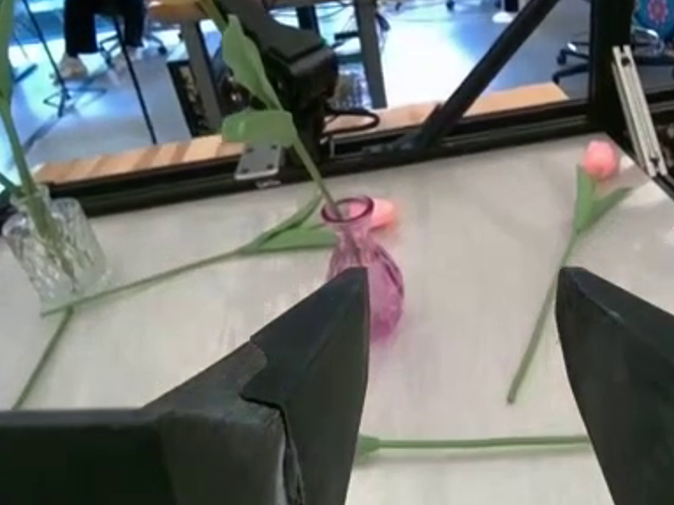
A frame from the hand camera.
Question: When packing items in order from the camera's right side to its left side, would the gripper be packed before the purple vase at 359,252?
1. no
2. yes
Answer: 2

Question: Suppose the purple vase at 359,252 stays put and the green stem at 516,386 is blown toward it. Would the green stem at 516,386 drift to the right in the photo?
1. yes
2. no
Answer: 2

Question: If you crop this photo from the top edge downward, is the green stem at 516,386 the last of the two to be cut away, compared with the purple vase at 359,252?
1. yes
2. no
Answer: 1

